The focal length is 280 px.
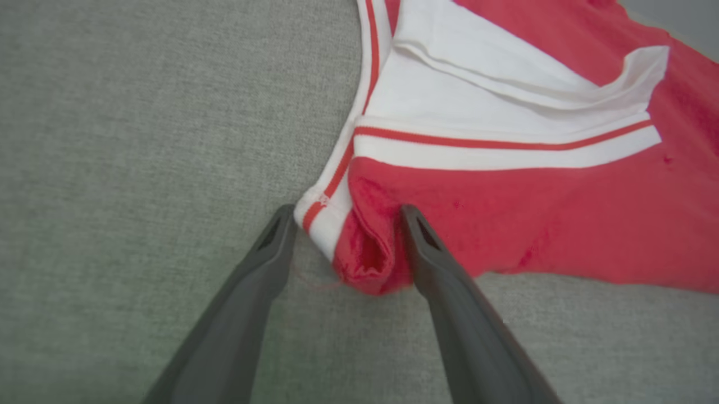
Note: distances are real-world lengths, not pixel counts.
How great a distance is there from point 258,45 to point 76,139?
79 millimetres

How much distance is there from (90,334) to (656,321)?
228 mm

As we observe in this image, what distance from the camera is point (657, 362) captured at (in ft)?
0.379

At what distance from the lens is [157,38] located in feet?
0.376

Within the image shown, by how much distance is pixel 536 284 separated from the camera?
114 mm

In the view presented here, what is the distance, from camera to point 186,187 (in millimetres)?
98

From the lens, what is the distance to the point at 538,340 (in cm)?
10.7

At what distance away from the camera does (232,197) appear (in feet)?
0.327

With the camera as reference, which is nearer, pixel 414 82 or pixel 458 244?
pixel 458 244

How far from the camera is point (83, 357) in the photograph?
7.8cm

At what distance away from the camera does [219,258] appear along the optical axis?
0.093 m

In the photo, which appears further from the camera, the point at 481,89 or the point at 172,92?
the point at 481,89

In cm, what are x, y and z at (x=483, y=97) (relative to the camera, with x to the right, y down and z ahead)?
(6.0, -4.6, 13.1)

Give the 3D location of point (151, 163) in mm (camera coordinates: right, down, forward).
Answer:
(-75, -11, 98)

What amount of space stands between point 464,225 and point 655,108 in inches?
5.80

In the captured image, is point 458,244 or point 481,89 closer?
point 458,244

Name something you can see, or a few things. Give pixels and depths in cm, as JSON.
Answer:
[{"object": "neckline", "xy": [371, 56], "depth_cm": 12.9}]
